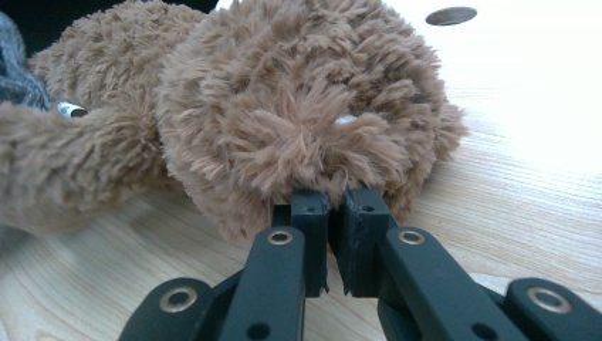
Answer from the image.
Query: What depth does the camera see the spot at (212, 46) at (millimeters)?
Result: 99 millimeters
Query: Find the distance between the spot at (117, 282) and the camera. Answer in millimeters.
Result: 187 millimeters
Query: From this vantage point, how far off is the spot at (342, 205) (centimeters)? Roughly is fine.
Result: 9 centimeters
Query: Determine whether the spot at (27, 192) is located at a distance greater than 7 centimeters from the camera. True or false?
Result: true
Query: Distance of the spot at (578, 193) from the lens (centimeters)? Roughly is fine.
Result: 15 centimeters
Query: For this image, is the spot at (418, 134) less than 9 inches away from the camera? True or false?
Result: true
